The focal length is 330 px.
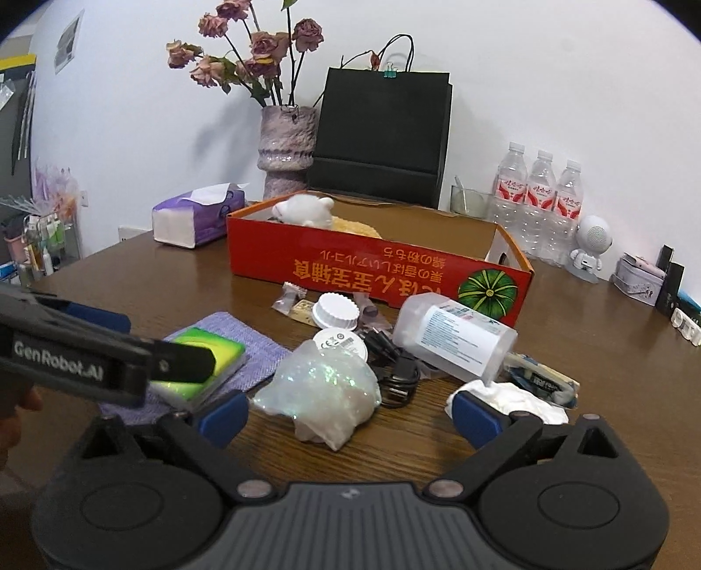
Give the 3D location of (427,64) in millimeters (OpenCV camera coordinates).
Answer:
(161, -534, 525)

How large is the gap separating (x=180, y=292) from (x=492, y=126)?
0.64 m

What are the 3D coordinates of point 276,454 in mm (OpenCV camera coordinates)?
(-43, 78, 169)

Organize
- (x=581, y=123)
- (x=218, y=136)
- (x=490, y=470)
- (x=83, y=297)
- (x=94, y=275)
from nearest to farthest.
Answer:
(x=490, y=470)
(x=83, y=297)
(x=94, y=275)
(x=581, y=123)
(x=218, y=136)

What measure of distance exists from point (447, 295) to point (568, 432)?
240 mm

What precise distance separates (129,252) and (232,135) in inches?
20.52

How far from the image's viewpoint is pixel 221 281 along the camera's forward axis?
0.35m

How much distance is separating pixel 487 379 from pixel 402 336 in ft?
0.23

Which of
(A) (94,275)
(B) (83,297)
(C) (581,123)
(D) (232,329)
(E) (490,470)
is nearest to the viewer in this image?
(E) (490,470)

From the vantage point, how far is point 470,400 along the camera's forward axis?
0.12m

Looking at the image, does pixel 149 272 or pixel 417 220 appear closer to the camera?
pixel 149 272

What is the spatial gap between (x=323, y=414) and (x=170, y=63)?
802 millimetres

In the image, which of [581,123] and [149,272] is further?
[581,123]

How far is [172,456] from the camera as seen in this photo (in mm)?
72

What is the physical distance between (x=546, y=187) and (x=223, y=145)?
82.1 centimetres

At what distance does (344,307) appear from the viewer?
0.928ft

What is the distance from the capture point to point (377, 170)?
0.57 m

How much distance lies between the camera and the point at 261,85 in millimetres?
577

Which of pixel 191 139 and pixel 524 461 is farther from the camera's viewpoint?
pixel 191 139

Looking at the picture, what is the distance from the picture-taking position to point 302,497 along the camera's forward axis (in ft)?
0.17

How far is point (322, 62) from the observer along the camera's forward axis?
0.59 m

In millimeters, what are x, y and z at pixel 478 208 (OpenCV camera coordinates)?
(261, -222, 611)

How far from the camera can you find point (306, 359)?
16.4cm
